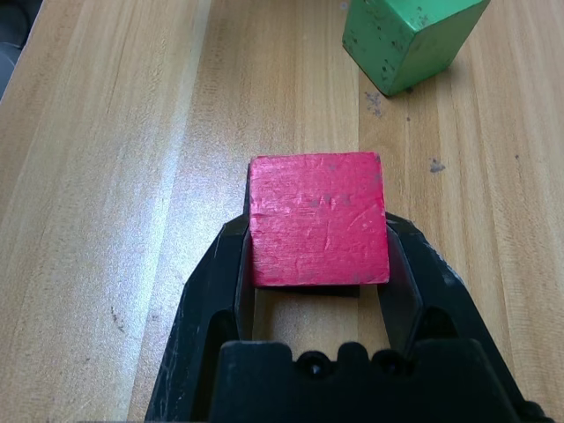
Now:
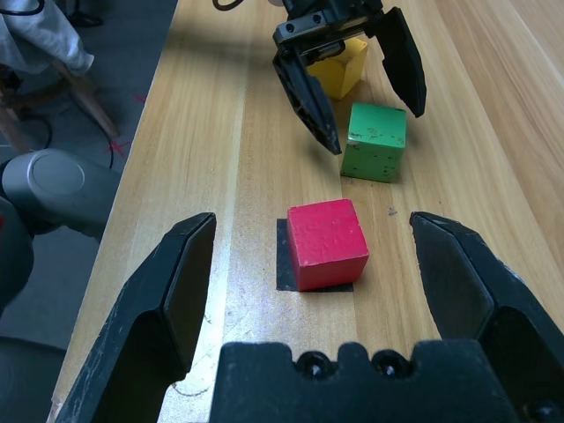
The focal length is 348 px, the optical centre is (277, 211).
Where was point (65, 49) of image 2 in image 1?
out of view
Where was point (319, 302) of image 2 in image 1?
[301, 312]
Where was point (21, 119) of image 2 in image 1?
out of view
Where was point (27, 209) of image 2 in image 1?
out of view
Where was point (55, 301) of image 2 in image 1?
hidden
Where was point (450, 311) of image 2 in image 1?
on the gripper
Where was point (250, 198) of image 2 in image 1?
[210, 126]
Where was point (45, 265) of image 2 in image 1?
hidden
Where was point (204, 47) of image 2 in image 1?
out of view
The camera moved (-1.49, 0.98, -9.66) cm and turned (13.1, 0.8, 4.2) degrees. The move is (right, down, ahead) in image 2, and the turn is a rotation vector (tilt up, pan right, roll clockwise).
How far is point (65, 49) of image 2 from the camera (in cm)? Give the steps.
Same point in image 1: out of view, so can't triangulate
Depth by eye ≈ 109.4 cm
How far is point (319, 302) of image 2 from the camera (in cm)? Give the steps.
Same point in image 1: (301, 312)
Lens distortion: small
With the camera's turn undone = (301, 312) rotated by (-13.1, -0.8, -4.2) degrees = (309, 404)
Shift in y = 404 − 302 = 102 px
Pixels from centre = 404 − 211 = 193 px
Depth = (focal length × move down − pixels from centre × move ahead) ÷ shift = (348 × 0.98 − 193 × (-9.66)) ÷ 102 = (341.04 − (-1864.38)) ÷ 102 = 2205.42 ÷ 102 = 21.6 cm
